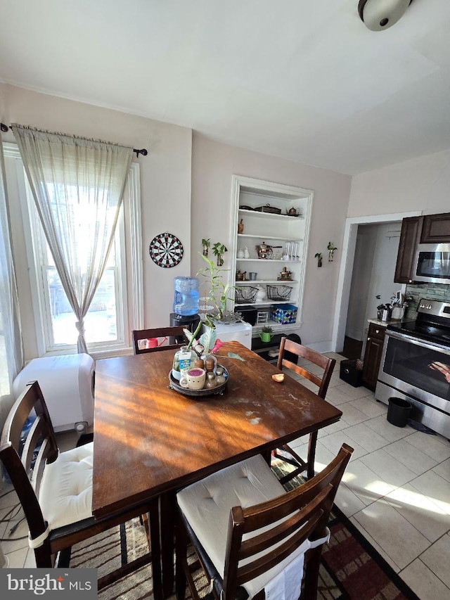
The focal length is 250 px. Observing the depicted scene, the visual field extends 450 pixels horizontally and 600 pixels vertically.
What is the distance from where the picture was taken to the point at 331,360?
1522 millimetres

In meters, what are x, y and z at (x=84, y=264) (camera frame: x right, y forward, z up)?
(-1.29, 2.31, 0.32)

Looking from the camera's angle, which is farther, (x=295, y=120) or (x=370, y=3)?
(x=295, y=120)

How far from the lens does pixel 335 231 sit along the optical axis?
154 inches

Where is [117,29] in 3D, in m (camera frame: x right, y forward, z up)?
(-0.62, 1.45, 1.55)

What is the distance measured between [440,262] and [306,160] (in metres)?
2.01

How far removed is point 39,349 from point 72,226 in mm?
1166

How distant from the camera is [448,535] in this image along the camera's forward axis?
1505mm

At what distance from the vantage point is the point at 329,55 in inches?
60.8

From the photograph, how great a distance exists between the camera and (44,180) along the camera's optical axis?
2074 millimetres

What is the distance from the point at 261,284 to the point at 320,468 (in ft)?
8.01

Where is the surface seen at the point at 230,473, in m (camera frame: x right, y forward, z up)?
(0.02, 1.18, -0.81)

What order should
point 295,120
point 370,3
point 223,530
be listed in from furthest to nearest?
point 295,120
point 370,3
point 223,530

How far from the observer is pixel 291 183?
3.43 m

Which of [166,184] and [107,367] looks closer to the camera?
[107,367]

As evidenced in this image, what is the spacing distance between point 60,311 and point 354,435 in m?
2.95

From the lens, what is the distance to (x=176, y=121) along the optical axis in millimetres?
2467

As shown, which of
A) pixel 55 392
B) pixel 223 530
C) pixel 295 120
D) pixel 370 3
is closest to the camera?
pixel 223 530

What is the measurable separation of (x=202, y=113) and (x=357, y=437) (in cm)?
325

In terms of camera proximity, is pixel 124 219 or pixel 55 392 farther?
pixel 124 219

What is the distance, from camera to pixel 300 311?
12.8 feet

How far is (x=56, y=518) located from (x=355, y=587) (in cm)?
141

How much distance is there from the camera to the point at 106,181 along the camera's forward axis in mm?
2277
